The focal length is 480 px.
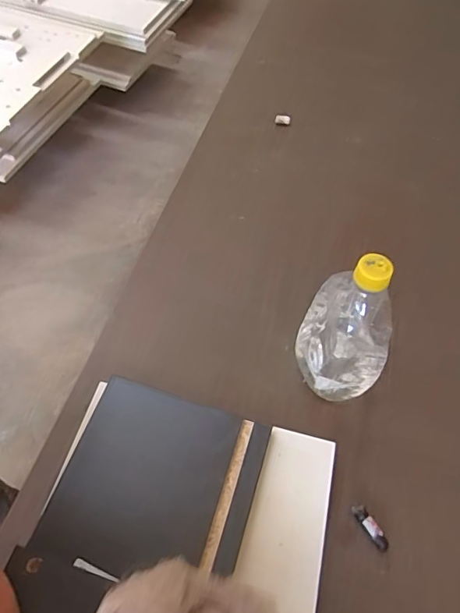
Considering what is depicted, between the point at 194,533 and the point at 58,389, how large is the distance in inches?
34.05

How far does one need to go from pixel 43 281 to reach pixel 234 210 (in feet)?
2.748

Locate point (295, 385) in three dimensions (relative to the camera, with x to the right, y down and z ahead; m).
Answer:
(0.077, 0.092, 0.556)

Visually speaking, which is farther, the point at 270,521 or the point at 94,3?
the point at 94,3

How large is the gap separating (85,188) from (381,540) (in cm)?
142.8

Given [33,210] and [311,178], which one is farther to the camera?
[33,210]

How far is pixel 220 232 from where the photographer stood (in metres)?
0.669

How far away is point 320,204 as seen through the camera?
710mm

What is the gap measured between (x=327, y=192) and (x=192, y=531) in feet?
1.664

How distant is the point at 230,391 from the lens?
57.0 centimetres

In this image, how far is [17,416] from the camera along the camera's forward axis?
1.120 meters

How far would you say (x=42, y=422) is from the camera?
1.132 metres

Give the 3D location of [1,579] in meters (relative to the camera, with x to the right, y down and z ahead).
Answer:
(-0.168, 0.201, 0.350)

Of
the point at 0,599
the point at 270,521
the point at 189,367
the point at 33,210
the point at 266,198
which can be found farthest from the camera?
the point at 33,210

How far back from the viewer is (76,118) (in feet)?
5.724

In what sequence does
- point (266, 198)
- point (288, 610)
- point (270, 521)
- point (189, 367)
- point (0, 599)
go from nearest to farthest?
point (0, 599) < point (288, 610) < point (270, 521) < point (189, 367) < point (266, 198)

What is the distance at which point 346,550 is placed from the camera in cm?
45.7

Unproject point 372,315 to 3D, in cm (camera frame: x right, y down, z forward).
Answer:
(13.7, 0.9, 45.9)

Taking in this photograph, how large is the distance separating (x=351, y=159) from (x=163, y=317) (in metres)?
0.427

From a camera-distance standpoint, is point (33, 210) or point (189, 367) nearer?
point (189, 367)

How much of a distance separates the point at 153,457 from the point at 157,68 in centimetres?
190.7

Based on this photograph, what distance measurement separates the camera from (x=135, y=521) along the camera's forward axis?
0.417m

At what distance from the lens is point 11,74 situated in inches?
50.27
